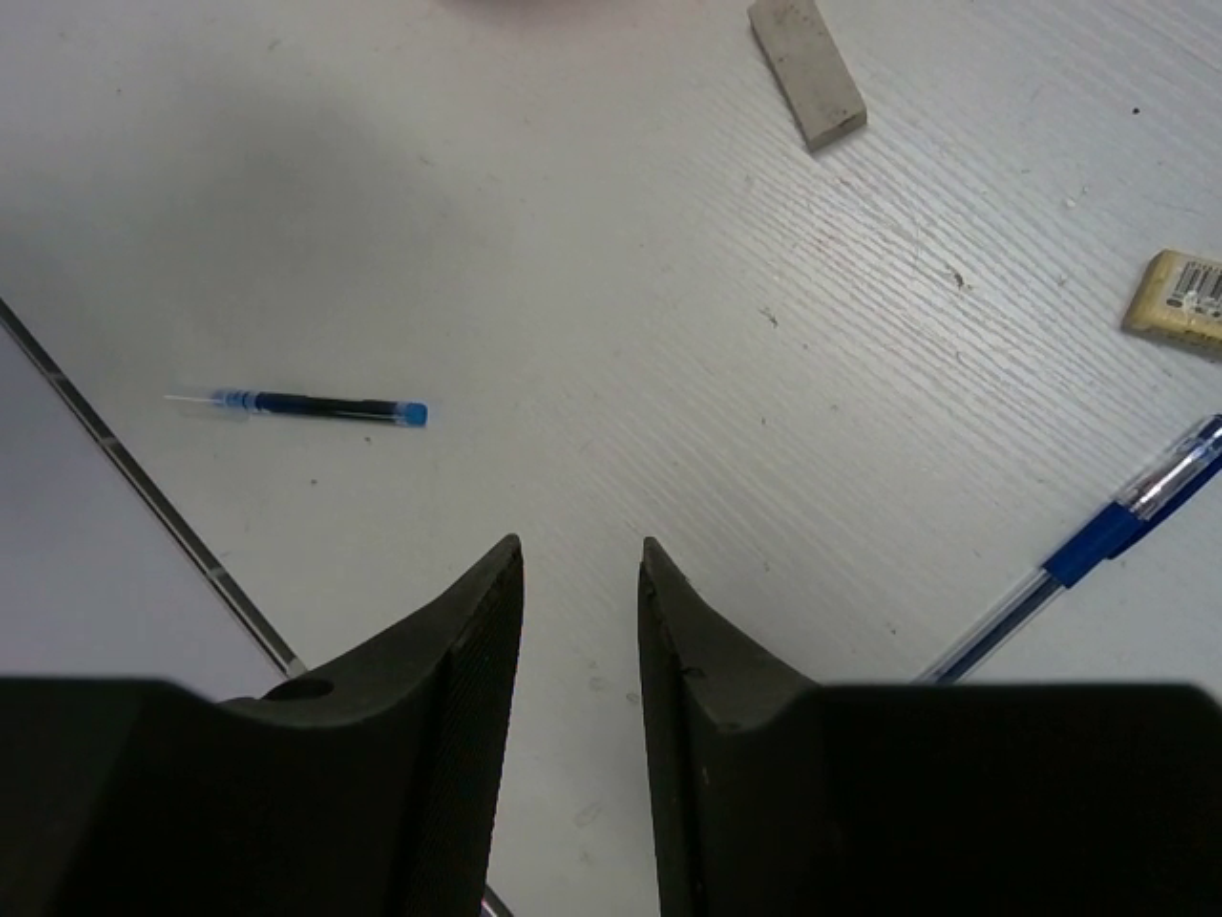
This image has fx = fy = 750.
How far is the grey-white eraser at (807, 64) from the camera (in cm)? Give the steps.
True size ≈ 2.0 cm
Endpoints: (778, 79), (836, 51)
Size in the image = √((836 − 778)² + (79 − 51)²) = 64 px
Distance from the camera = focal length × true size / size in the image = 750 × 2.0 / 64 = 23.4 cm
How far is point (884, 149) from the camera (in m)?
0.251
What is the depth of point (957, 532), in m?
0.246
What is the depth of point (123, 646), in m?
0.378
